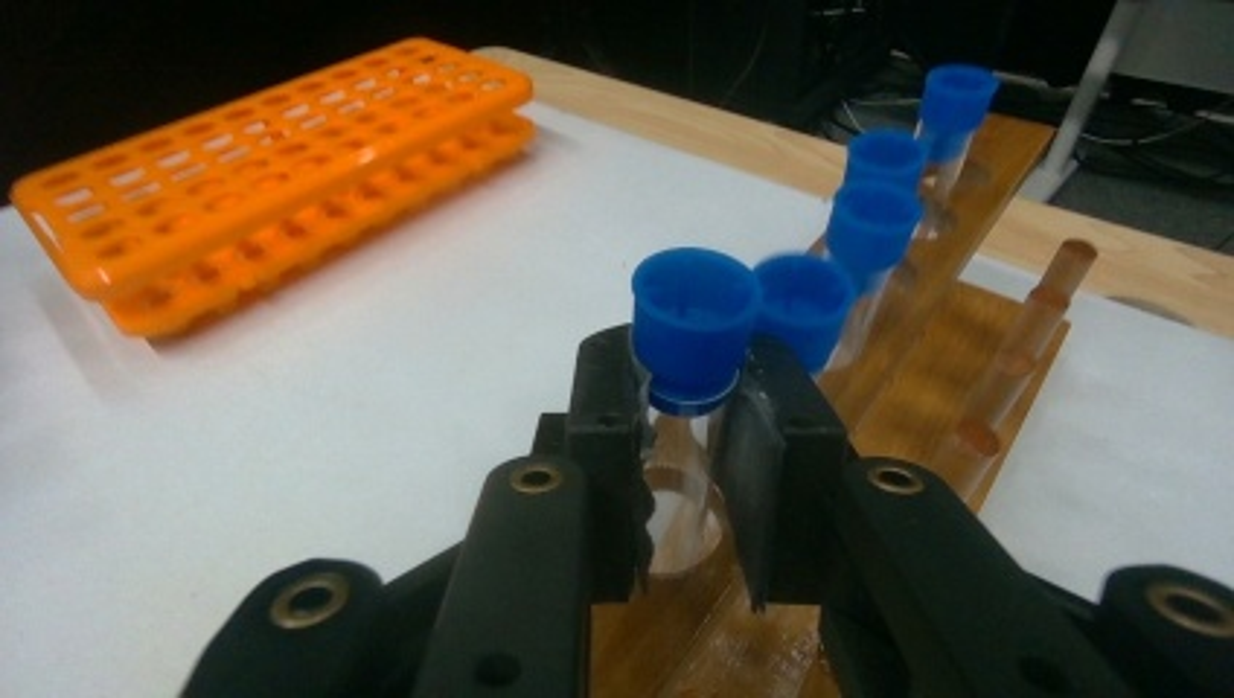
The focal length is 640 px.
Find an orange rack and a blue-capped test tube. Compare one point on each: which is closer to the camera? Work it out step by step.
Orange rack: pixel (181, 216), depth ≈ 28.1 cm
Blue-capped test tube: pixel (697, 286), depth ≈ 7.2 cm
Depths: 7.2 < 28.1
Answer: blue-capped test tube
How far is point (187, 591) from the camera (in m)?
0.203
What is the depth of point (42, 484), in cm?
23.7
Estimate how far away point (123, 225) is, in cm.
27.6
